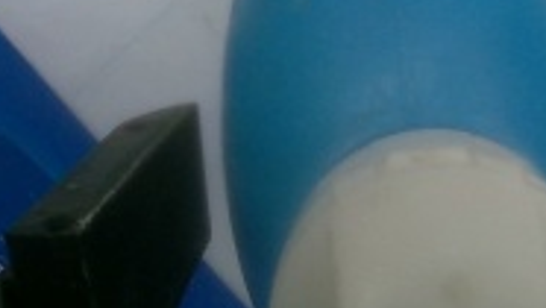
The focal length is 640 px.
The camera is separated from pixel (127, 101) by 25.4 cm.
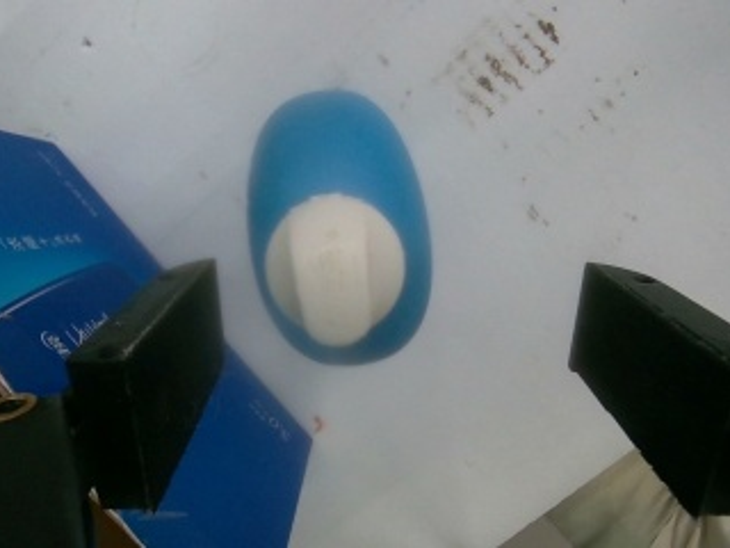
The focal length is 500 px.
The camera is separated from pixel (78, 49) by 28.5 cm.
